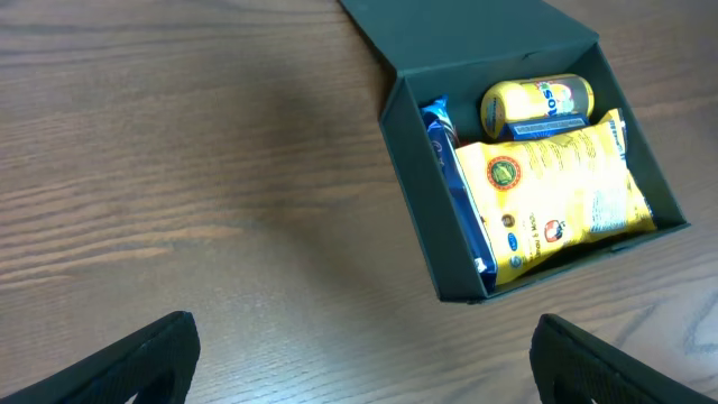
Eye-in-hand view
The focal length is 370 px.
1. How far past the fingertips, in the pointing direction, is the box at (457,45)?
Approx. 10.8 inches.
2. How much do I need to move up or down, in my own frame, to center the gripper on the box?
Up 2.2 inches.
3. what's the side-to-side gap from the fingers to the box
Right 3.3 inches.
